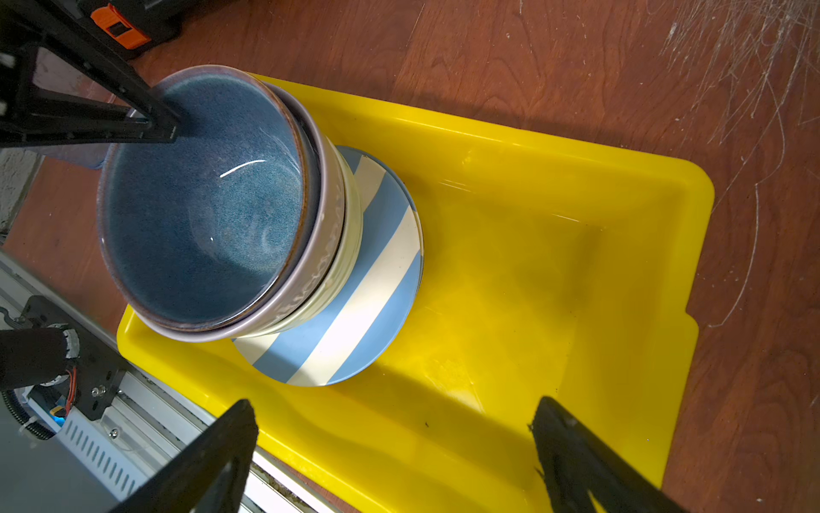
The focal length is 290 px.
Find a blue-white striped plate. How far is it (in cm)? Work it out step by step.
Location: (314, 355)
Endpoints: (291, 384), (400, 181)
Span in pixels = sqrt((400 - 291)^2 + (384 - 181)^2) = 230 px
Real span ≈ 18.7 cm
Depth = focal length * real span / span in pixels = 290 * 18.7 / 230 = 23.6 cm
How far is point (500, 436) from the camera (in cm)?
24.2
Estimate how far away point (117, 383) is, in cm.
35.0
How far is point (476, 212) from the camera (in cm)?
27.6
